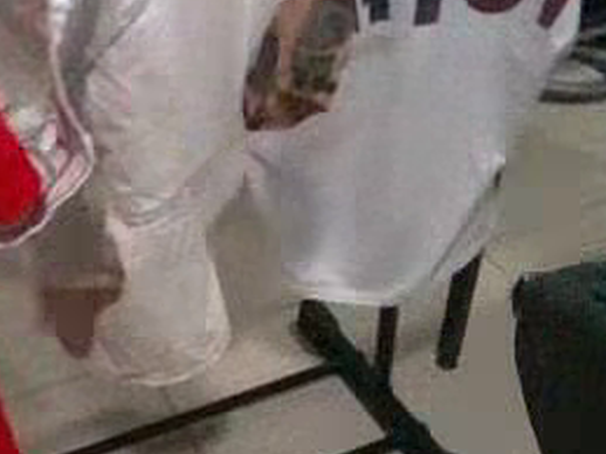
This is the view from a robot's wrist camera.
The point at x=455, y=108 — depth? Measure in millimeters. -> 848
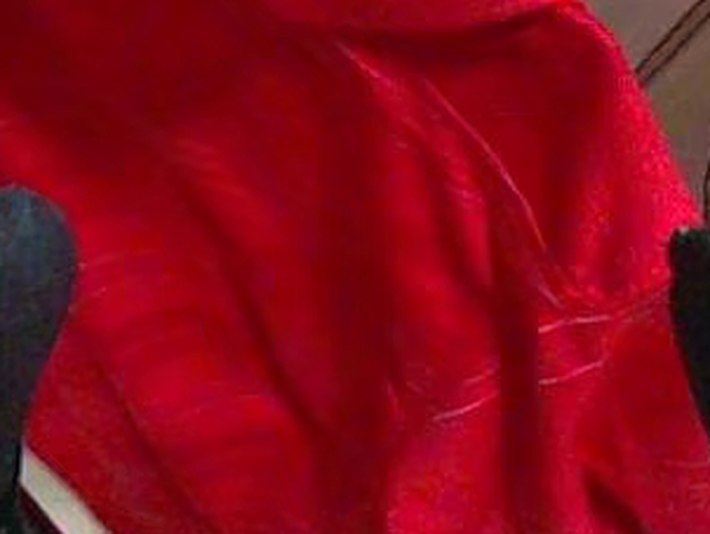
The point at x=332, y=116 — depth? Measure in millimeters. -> 256
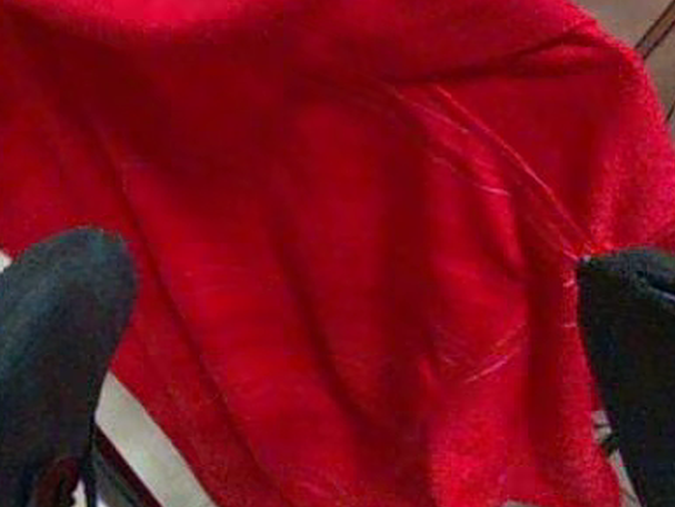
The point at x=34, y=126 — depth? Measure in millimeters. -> 300
